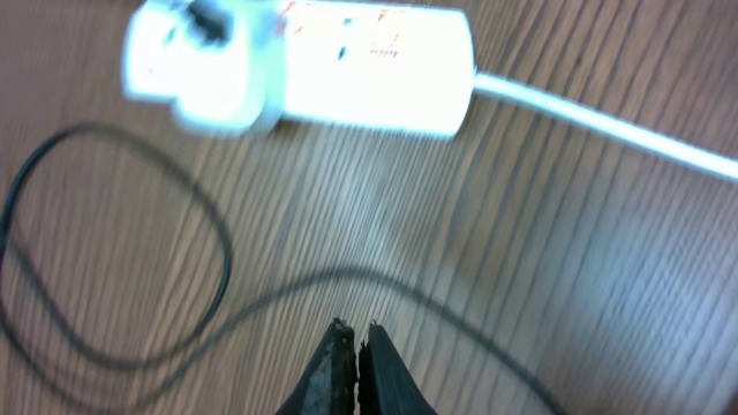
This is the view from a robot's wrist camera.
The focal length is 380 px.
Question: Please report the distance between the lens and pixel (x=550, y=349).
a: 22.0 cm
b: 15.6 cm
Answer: a

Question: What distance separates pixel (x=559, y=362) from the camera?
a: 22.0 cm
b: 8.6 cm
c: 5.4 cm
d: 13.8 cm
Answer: a

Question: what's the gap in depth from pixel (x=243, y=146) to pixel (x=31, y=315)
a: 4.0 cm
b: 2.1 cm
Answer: a

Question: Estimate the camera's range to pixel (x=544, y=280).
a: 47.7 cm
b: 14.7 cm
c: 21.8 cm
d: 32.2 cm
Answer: c

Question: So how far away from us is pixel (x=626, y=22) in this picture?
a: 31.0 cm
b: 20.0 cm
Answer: b

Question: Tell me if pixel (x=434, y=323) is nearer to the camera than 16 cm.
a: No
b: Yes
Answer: a

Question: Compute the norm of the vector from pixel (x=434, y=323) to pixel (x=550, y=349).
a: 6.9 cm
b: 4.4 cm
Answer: a

